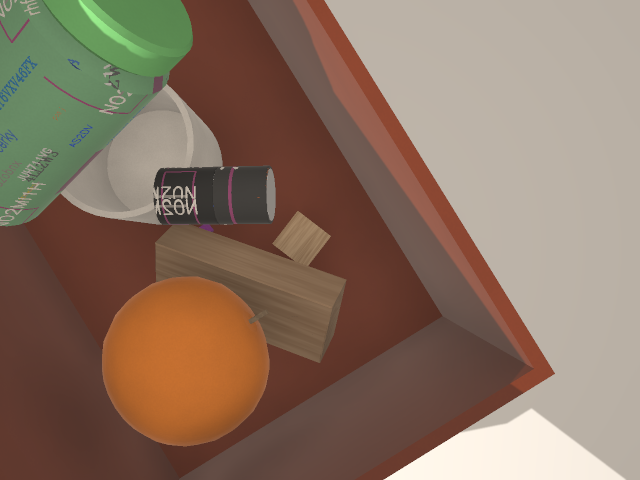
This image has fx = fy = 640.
The range from the camera to the battery at (215, 195) is 27 cm.
The picture puts the block at (260, 285) at a depth of 33 cm.
The distance from the camera to the spot at pixel (304, 213) comes out to 39 cm.
Of the spot at pixel (228, 402) and the spot at pixel (186, 247), nearest the camera position is the spot at pixel (228, 402).
The spot at pixel (213, 354) and the spot at pixel (298, 341) differ in depth, and the closer of them is the spot at pixel (213, 354).
